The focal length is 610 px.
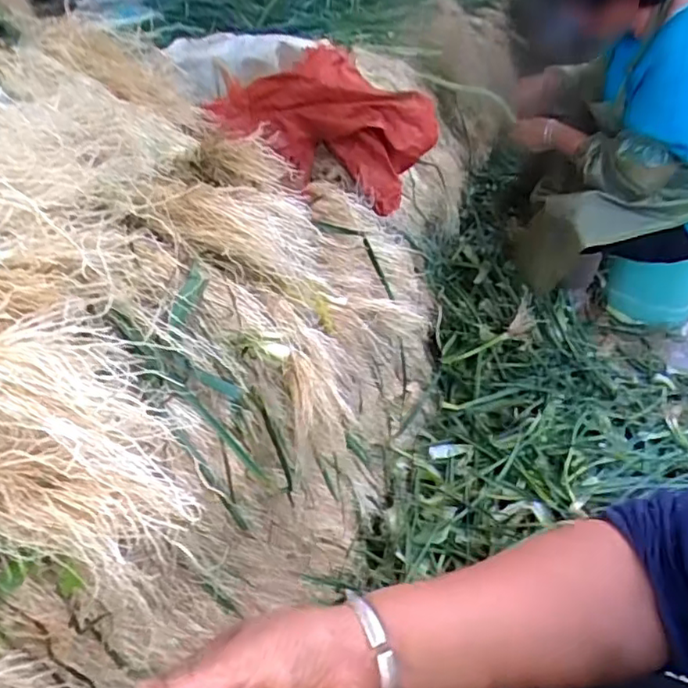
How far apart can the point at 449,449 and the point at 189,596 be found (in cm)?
83.5

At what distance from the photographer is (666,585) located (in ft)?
1.10

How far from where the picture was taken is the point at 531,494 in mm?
1133

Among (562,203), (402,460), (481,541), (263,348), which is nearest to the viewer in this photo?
(263,348)

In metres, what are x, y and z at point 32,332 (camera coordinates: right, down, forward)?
(-0.191, -0.007, 0.374)

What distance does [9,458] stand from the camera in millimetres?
375

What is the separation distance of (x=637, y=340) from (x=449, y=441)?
689mm

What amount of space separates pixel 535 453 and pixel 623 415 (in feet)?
0.86

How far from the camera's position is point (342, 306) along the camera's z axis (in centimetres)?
77.6

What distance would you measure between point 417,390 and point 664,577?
101.9 centimetres

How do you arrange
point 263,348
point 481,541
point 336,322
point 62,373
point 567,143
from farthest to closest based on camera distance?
1. point 567,143
2. point 481,541
3. point 336,322
4. point 263,348
5. point 62,373

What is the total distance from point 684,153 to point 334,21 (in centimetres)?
149.6

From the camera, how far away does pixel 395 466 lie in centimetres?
125.2

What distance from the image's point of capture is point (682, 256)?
151.3cm

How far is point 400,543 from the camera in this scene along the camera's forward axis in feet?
3.57

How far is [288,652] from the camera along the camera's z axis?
0.32 metres

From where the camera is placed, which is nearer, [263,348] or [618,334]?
[263,348]

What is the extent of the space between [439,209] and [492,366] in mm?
437

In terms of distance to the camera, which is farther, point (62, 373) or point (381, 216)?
point (381, 216)

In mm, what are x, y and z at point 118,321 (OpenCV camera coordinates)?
(-183, -18, 495)

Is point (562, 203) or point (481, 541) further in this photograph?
point (562, 203)

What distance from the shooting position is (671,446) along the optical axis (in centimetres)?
124.5

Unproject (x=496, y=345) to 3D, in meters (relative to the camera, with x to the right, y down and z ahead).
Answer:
(0.375, 0.005, 1.498)
